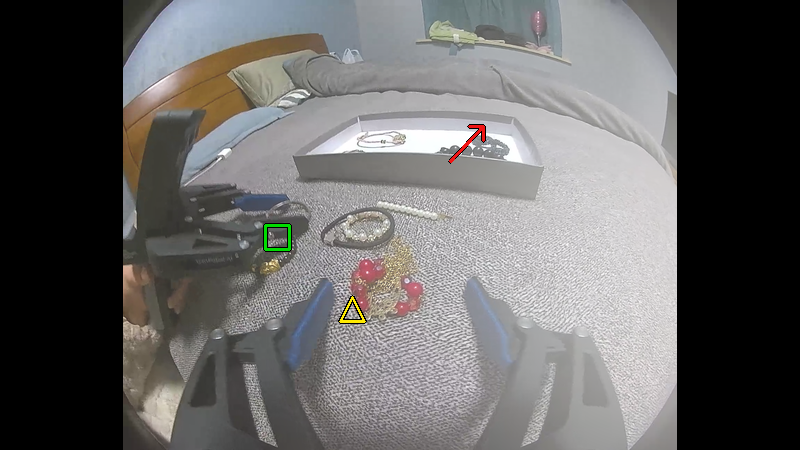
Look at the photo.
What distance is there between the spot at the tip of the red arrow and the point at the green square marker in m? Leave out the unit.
0.339
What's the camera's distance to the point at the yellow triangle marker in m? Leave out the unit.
0.115
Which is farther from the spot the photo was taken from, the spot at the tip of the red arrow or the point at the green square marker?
spot at the tip of the red arrow
